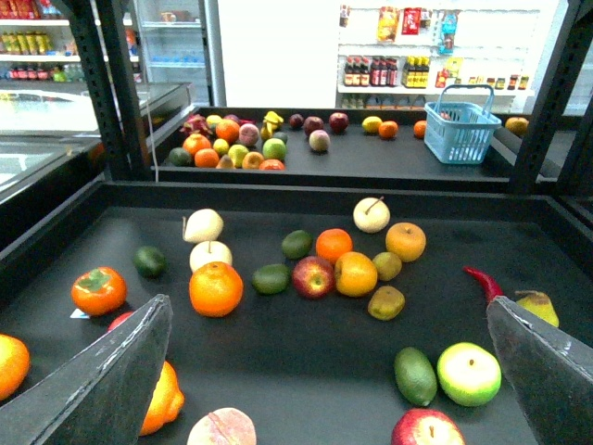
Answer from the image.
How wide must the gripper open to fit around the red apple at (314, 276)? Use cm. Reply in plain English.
It's about 7.8 cm across.
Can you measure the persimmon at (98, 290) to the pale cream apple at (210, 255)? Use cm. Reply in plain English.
roughly 20.2 cm
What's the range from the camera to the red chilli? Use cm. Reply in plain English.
About 71.7 cm from the camera.
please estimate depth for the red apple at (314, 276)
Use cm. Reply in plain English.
It's roughly 67.7 cm from the lens.
